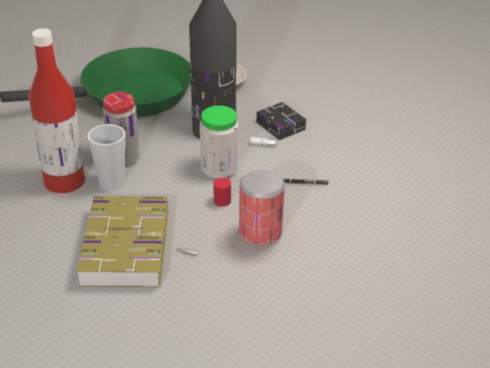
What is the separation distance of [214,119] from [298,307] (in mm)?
384

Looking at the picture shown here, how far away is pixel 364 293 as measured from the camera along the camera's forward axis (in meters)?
1.26

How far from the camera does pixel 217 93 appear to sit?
152.0 cm

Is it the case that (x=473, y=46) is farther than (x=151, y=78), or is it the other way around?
(x=473, y=46)

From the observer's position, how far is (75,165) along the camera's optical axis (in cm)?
143.2

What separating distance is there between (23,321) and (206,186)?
0.42 meters

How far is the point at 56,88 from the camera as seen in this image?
1.34 meters

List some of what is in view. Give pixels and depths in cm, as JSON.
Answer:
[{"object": "bottle", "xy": [55, 121], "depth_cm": 135.9}, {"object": "cylinder", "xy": [222, 192], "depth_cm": 140.9}]

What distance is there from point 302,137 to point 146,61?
0.43 m

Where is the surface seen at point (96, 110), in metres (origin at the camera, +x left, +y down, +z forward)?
(0.310, -0.152, 1.671)

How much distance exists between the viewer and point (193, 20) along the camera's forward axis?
1.46 m

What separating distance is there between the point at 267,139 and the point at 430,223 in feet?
1.19

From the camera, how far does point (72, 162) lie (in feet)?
4.67

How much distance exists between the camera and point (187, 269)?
130.2 centimetres

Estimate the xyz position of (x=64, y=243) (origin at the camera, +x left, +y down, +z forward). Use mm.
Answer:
(302, 100, 1347)

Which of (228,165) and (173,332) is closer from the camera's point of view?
(173,332)

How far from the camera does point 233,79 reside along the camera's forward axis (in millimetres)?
1528

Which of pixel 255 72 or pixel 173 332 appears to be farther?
pixel 255 72
